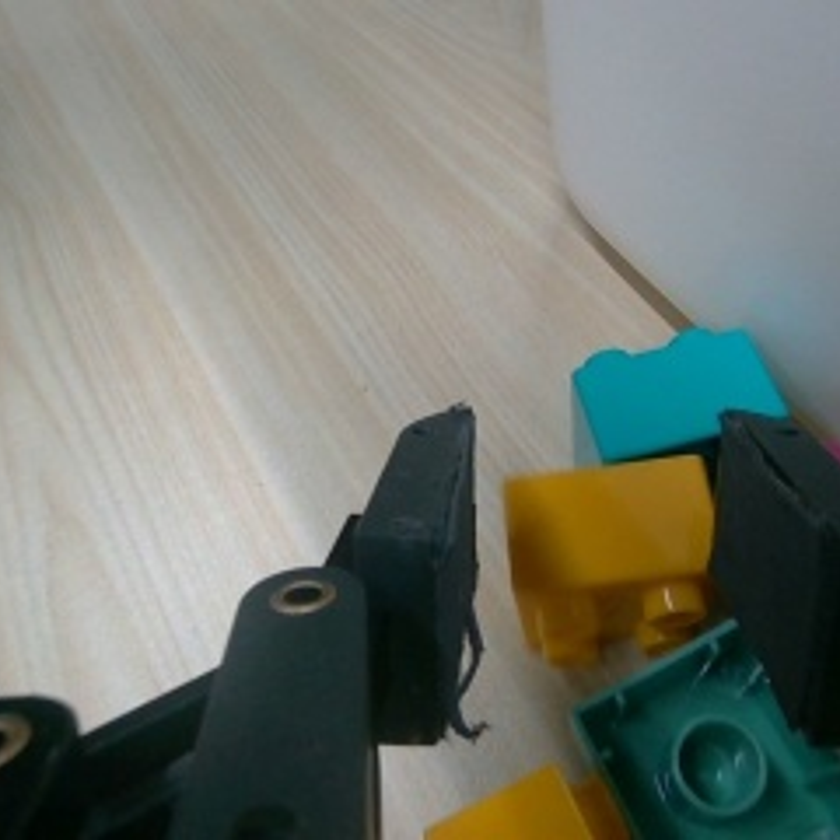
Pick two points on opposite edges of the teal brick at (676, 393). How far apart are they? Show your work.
Real size ≈ 3.5 cm
Edge pixels: (574, 402), (776, 385)
Apparent size = √((776 - 574)² + (402 - 385)²) = 203 px
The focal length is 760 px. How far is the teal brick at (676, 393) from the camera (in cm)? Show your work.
Depth = focal length · real size / apparent size = 760 · 3.5 / 203 = 13.1 cm
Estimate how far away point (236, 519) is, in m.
0.153
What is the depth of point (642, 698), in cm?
11.5
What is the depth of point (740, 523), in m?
0.087
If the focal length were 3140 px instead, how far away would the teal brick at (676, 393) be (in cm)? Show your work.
Depth = focal length · real size / apparent size = 3140 · 3.5 / 203 = 54.1 cm
